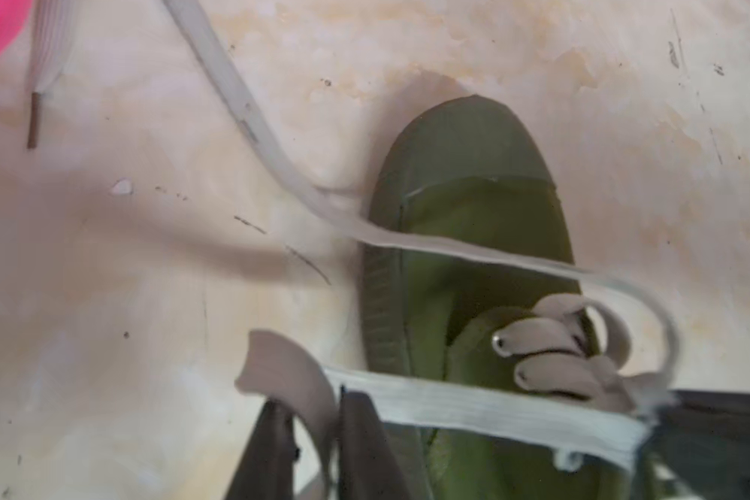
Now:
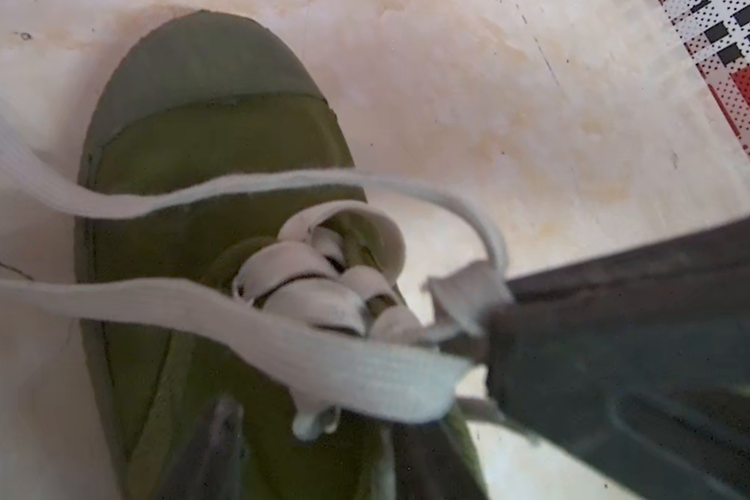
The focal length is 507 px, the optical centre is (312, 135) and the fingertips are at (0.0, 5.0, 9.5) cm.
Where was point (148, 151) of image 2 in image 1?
[437, 212]
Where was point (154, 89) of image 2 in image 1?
[442, 160]
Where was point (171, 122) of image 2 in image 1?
[453, 190]
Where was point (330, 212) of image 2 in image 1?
[580, 305]
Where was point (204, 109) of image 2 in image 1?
[475, 183]
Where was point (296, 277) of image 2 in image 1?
[554, 349]
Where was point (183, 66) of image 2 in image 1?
[463, 144]
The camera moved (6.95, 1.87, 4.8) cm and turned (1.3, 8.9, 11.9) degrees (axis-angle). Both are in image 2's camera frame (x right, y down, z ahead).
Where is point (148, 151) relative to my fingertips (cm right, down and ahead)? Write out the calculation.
In image 1: (437, 212)
Lens distortion: small
With the camera's turn undone = (437, 212) rotated by (-1.3, -8.9, -11.9) degrees = (371, 203)
Shift in x = 371 - 148 = 223 px
Pixels from centre = 371 - 312 = 59 px
Depth = (focal length * move right - pixels from centre * move ahead) / shift = (507 * 6.95 - 59 * 4.8) / 223 = (3523.65 - 283.2) / 223 = 3240.45 / 223 = 14.5 cm
Right of the camera = (x - centre x) * depth / focal length = (148 - 312) * 14.5 / 507 = -4.7 cm
Down from the camera = (y - centre y) * depth / focal length = (151 - 135) * 14.5 / 507 = 0.5 cm
From the fingertips = (right, down, depth) - fingertips = (-4.7, 0.5, 14.5) - (0.0, 5.0, 9.5) = (-4.7, -4.5, 5.0) cm
If I closed now, would that point be between the fingertips? no
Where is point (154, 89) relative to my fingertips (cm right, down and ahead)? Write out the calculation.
In image 1: (442, 160)
Lens distortion: small
With the camera's turn undone = (442, 160) rotated by (-1.3, -8.9, -11.9) degrees = (365, 152)
Shift in x = 365 - 154 = 211 px
Pixels from centre = 365 - 312 = 53 px
Depth = (focal length * move right - pixels from centre * move ahead) / shift = (507 * 6.95 - 53 * 4.8) / 211 = (3523.65 - 254.4) / 211 = 3269.25 / 211 = 15.5 cm
Right of the camera = (x - centre x) * depth / focal length = (154 - 312) * 15.5 / 507 = -4.8 cm
Down from the camera = (y - centre y) * depth / focal length = (89 - 135) * 15.5 / 507 = -1.4 cm
From the fingertips = (right, down, depth) - fingertips = (-4.8, -1.4, 15.5) - (0.0, 5.0, 9.5) = (-4.8, -6.4, 6.0) cm
If I closed now, would that point be between the fingertips? no
